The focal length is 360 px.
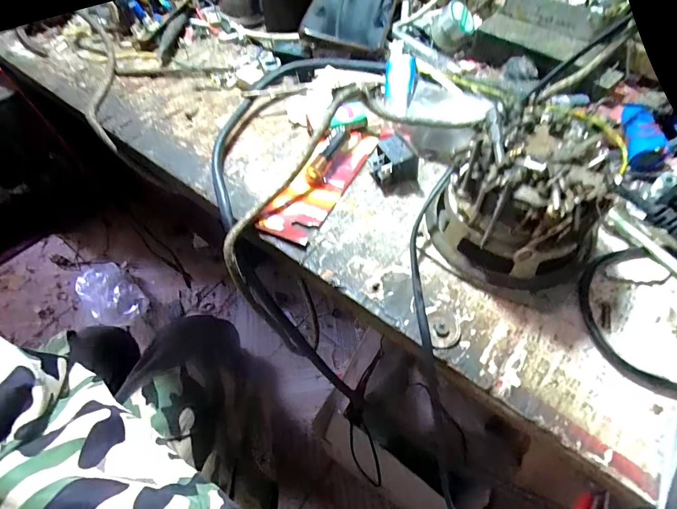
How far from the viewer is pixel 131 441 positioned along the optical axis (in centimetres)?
28.3

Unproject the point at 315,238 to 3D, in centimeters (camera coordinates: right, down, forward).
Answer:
(-1.6, -1.1, 24.3)

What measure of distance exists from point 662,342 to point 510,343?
0.081m

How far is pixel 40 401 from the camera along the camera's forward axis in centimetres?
26.0

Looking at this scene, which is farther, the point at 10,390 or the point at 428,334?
the point at 10,390

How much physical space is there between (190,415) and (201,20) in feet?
1.511

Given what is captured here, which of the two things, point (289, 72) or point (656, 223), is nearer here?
point (656, 223)

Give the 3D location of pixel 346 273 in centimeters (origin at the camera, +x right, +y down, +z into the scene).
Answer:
(0.5, 1.2, 22.7)

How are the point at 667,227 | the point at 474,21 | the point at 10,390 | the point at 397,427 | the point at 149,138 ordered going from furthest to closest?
1. the point at 397,427
2. the point at 474,21
3. the point at 149,138
4. the point at 10,390
5. the point at 667,227

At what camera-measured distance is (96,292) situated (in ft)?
3.617

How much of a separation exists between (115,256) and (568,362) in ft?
4.409

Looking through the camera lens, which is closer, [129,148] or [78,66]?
[129,148]

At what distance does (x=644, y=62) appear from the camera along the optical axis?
1.018ft

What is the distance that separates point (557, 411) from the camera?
177 millimetres

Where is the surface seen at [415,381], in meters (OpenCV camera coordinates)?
(0.152, 0.250, 0.718)

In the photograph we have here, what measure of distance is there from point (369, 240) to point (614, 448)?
0.539ft

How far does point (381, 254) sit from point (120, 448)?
0.245 m

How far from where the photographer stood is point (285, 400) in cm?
103.2

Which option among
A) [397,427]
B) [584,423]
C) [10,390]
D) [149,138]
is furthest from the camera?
[397,427]

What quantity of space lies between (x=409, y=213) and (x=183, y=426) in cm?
39.7

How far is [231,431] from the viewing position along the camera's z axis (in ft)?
1.803

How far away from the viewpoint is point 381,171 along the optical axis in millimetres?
259

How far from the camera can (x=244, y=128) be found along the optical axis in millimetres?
308
